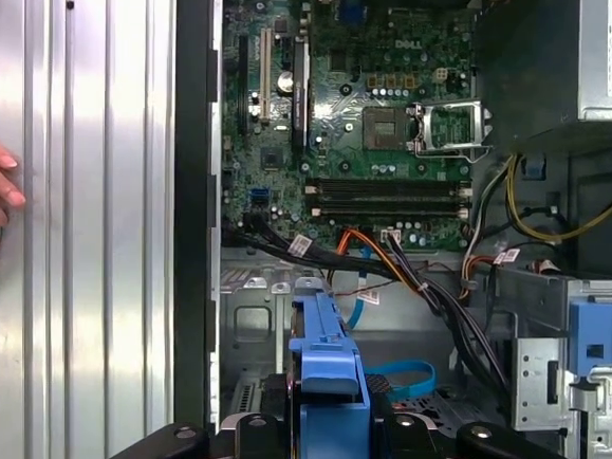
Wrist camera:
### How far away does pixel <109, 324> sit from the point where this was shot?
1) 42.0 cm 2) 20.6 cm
1)

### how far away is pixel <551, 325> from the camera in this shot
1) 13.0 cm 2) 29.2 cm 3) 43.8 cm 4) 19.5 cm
2)

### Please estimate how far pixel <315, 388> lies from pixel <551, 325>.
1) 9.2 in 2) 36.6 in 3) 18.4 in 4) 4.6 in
1)

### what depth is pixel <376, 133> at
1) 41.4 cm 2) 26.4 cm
1)

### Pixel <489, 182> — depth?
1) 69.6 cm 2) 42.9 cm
2)

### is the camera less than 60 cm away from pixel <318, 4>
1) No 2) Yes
2)

